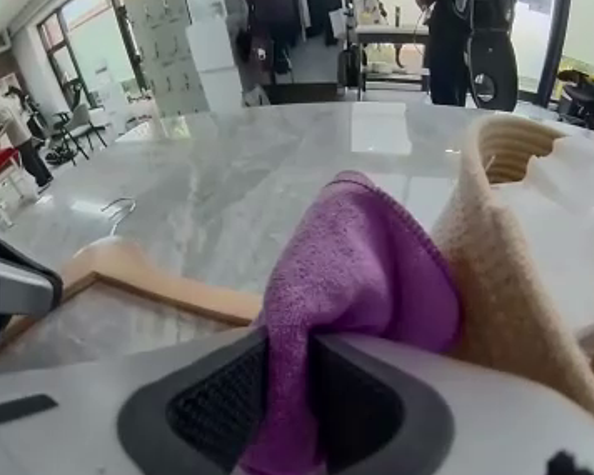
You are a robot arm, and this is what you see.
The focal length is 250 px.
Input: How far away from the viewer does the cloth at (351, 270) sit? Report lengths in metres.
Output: The range from the camera to the cloth at (351, 270) is 0.103 m.
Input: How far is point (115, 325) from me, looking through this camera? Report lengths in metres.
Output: The camera depth at point (115, 325) is 0.168 m.
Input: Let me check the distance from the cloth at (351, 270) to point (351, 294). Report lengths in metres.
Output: The distance from the cloth at (351, 270) to point (351, 294) is 0.009 m.
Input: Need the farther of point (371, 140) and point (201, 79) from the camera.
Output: Seen from the camera, of point (371, 140) and point (201, 79) the further one is point (201, 79).
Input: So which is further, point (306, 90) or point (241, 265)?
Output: Measured from the camera, the farther of point (306, 90) and point (241, 265) is point (306, 90).
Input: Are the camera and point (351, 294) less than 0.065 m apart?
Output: no
